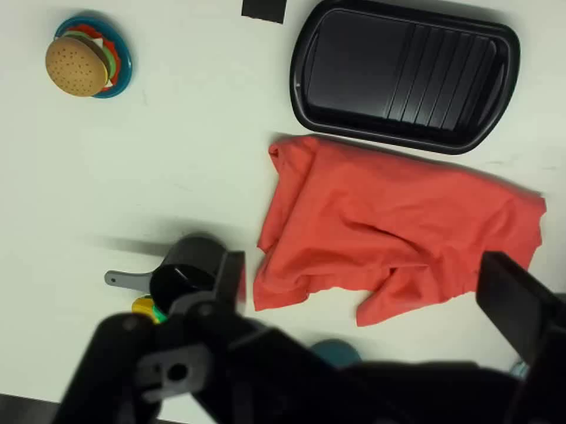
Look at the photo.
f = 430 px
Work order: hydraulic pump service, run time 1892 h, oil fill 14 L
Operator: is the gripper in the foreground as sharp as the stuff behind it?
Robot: No, the gripper in the foreground looks blurrier than the items behind it.
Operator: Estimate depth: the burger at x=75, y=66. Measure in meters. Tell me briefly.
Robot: Roughly 0.471 m from the viewpoint.
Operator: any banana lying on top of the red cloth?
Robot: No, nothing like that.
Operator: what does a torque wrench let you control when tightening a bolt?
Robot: The torque applied to it
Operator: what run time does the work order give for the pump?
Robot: The run time listed is 1892 h.
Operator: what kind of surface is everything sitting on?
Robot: It's a plain, white or off-white flat surface.
